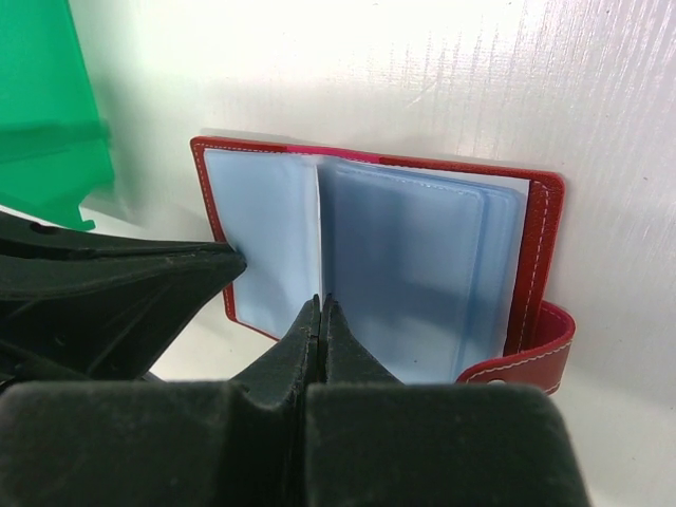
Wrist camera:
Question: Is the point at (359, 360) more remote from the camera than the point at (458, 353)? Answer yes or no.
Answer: no

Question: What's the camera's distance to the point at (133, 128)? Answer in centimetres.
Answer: 22.9

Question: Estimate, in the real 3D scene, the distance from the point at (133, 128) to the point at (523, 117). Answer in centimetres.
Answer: 20.4

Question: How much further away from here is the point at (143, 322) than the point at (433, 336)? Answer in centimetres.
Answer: 2.8

